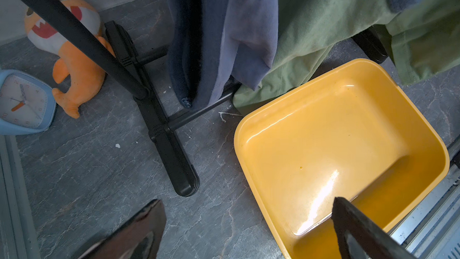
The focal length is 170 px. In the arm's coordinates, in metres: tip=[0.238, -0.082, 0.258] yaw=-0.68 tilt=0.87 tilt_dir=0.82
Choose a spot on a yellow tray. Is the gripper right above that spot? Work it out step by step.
Yellow tray: pixel (344, 138)
Where the gripper would land: (238, 196)
Offset right in the picture ≈ 0.225 m
Offset up in the picture ≈ 0.102 m
Picture right, in the arm's axes = (cos(yaw), sin(yaw)) = (cos(-0.68), sin(-0.68)) = (0.778, -0.629)
Picture up, in the arm's axes = (-sin(yaw), cos(yaw)) = (0.629, 0.778)
Move = offset right × picture right + offset up × picture up = 0.225 × (0.778, -0.629) + 0.102 × (0.629, 0.778) = (0.239, -0.062) m
Goal = tip + move = (0.238, -0.082) + (0.239, -0.062) = (0.477, -0.144) m
Distance to move = √(0.239² + (-0.062)²) = 0.247 m
Lined up (within 0.02 m)? 0.247 ≥ 0.02, so no
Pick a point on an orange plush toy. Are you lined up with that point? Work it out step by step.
Orange plush toy: pixel (73, 64)
Where the gripper would land: (238, 196)
Offset right in the picture ≈ -0.312 m
Offset up in the picture ≈ 0.213 m
Picture right, in the arm's axes = (cos(yaw), sin(yaw)) = (cos(-0.68), sin(-0.68)) = (0.778, -0.629)
Picture up, in the arm's axes = (-sin(yaw), cos(yaw)) = (0.629, 0.778)
Move = offset right × picture right + offset up × picture up = -0.312 × (0.778, -0.629) + 0.213 × (0.629, 0.778) = (-0.109, 0.362) m
Goal = tip + move = (0.238, -0.082) + (-0.109, 0.362) = (0.129, 0.280) m
Distance to move = √((-0.109)² + 0.362²) = 0.378 m
Lined up (within 0.02 m)? 0.378 ≥ 0.02, so no
